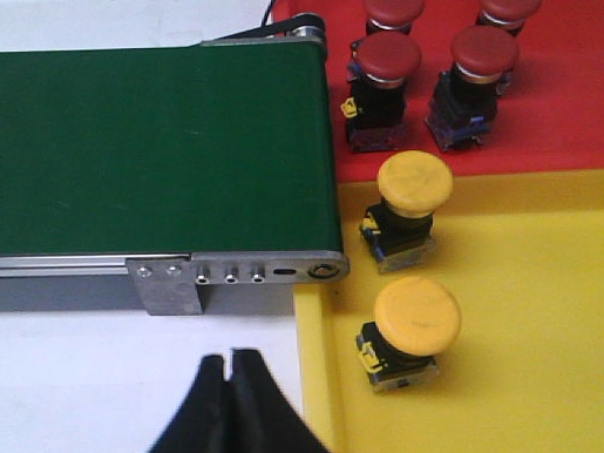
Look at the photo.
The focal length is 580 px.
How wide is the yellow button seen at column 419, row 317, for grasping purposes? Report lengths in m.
Close to 0.037m.
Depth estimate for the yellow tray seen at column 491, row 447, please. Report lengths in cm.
Around 30.4cm.
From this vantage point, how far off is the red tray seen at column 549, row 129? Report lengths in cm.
Roughly 40.3cm.
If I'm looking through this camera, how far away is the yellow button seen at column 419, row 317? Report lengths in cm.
I'd say 26.2cm.
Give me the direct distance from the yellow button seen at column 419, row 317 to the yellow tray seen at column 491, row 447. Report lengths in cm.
I get 9.9cm.
